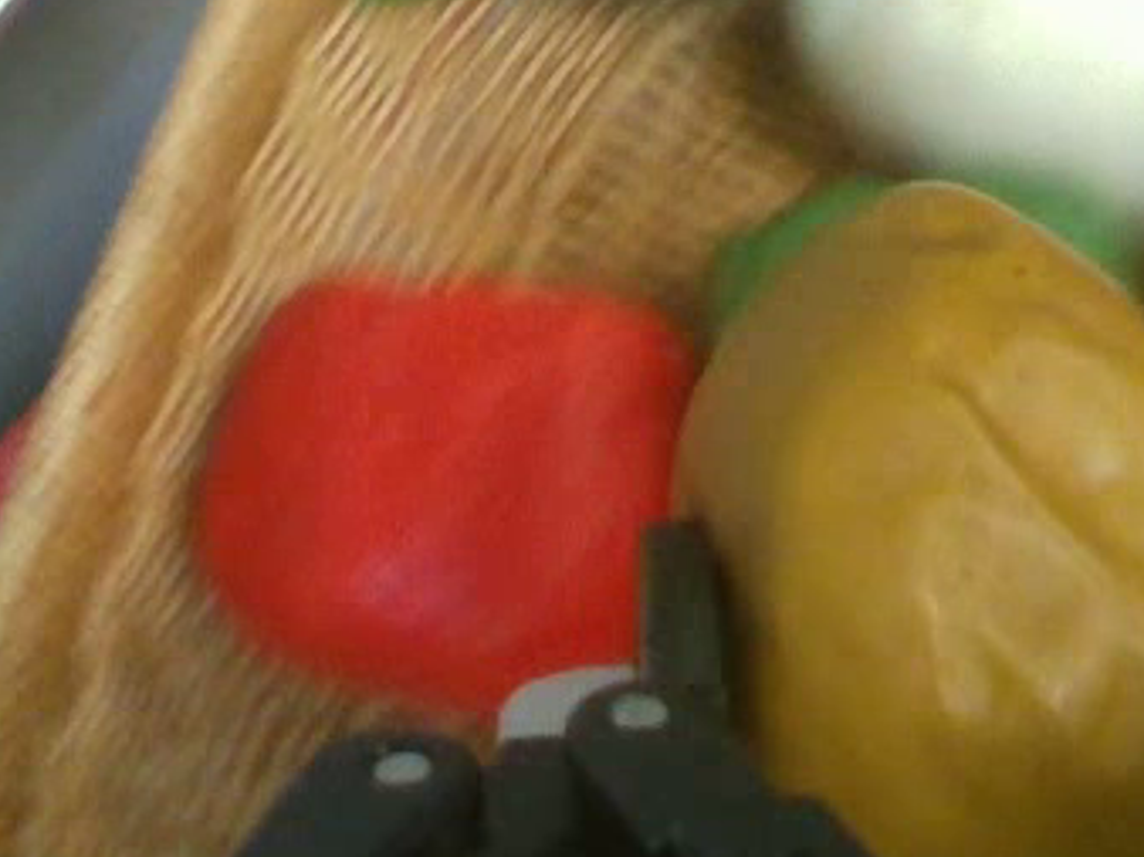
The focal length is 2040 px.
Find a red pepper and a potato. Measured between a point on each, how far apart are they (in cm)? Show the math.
Red pepper: at (434, 486), depth ≈ 29.1 cm
Potato: at (976, 587), depth ≈ 16.0 cm
Difference across the image ≈ 5.2 cm
Depth difference = 29.1 - 16.0 = 13.1 cm
Total distance = sqrt(difference across the image^2 + depth difference^2) = sqrt(5.2^2 + 13.1^2) = 14.1 cm
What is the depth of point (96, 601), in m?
0.314
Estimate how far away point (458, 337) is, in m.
0.301
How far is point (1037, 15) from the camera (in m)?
0.316
